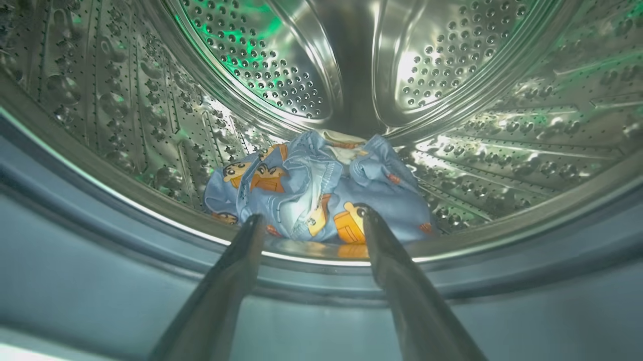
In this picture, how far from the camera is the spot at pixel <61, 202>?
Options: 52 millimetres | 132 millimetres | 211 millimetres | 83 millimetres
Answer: 132 millimetres
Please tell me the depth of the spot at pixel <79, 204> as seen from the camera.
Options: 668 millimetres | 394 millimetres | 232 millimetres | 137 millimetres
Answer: 137 millimetres
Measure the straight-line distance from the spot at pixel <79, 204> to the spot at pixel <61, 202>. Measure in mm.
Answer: 8 millimetres
